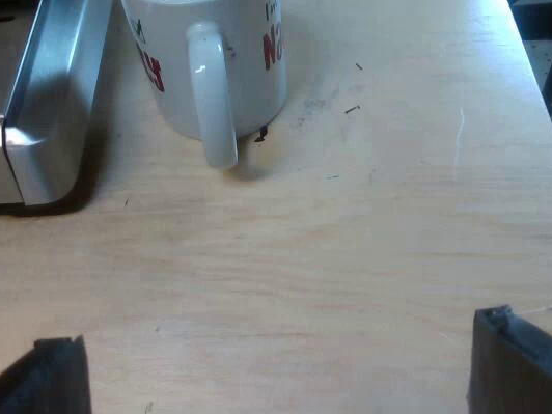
more distant of the point at (415, 375) / the point at (247, 52): the point at (247, 52)
more distant of the point at (537, 161) / the point at (491, 380): the point at (537, 161)
the point at (247, 52) → the point at (415, 375) length: 0.177 m
depth at the point at (358, 358): 0.287 m
sensor-to-point at (148, 11) distance: 0.304 m
camera-to-point at (274, 255) distance: 0.323 m
the point at (537, 161) / the point at (148, 11) distance: 0.217 m
